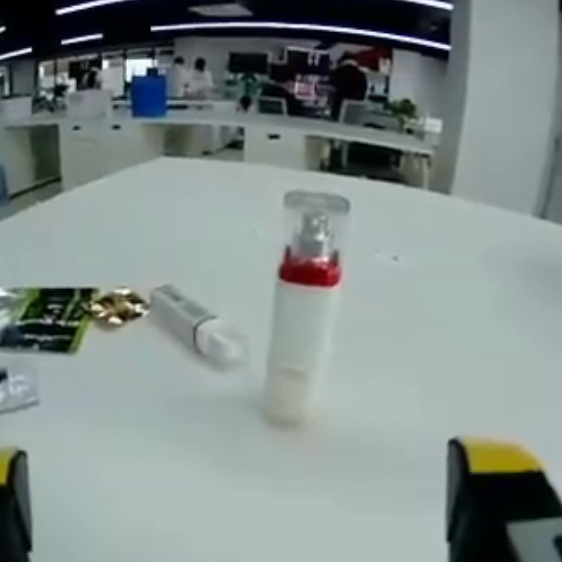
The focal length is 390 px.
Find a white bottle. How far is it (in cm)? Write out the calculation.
Position in the image: (307, 274)
Endpoints: (273, 306), (336, 313)
Span in pixels = √((336 - 273)² + (313 - 306)²) = 63 px
Actual span ≈ 4.0 cm
Distance = focal length × actual span / span in pixels = 390 × 4.0 / 63 = 24.8 cm
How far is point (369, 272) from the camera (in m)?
0.521
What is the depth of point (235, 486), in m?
0.229
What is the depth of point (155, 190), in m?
0.845
